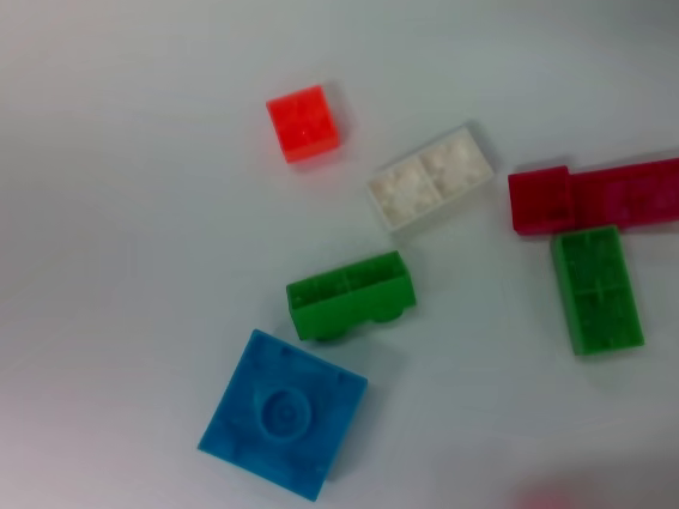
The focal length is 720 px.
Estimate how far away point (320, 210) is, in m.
0.206
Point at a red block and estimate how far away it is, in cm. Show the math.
Pixel: (302, 116)
Edges: (293, 93), (314, 155)
Apparent size = √((314 - 293)² + (155 - 93)²) = 65 px
True size ≈ 1.8 cm
Depth = focal length · true size / apparent size = 720 · 1.8 / 65 = 19.9 cm
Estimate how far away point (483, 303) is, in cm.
20.1
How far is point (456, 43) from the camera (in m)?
0.217
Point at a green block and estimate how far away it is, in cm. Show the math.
Pixel: (592, 272)
Edges: (583, 231), (609, 350)
Apparent size = √((609 - 583)² + (350 - 231)²) = 122 px
True size ≈ 3.2 cm
Depth = focal length · true size / apparent size = 720 · 3.2 / 122 = 18.9 cm
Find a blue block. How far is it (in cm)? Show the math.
Pixel: (283, 416)
Edges: (256, 474), (310, 355)
Apparent size = √((310 - 256)² + (474 - 355)²) = 131 px
True size ≈ 3.1 cm
Depth = focal length · true size / apparent size = 720 · 3.1 / 131 = 17.0 cm
